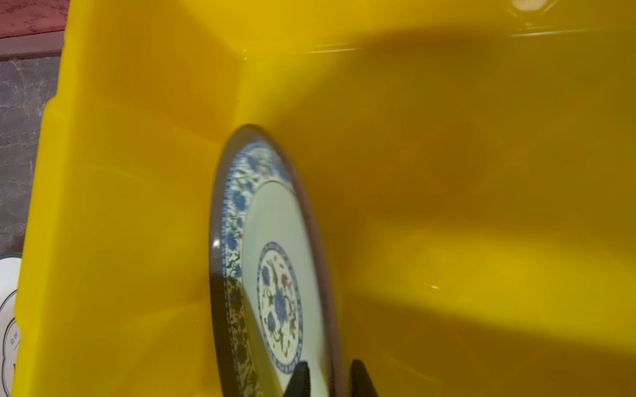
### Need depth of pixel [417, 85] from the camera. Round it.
6 in

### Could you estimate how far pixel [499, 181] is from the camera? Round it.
6 in

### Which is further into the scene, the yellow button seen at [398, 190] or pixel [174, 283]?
not in the image

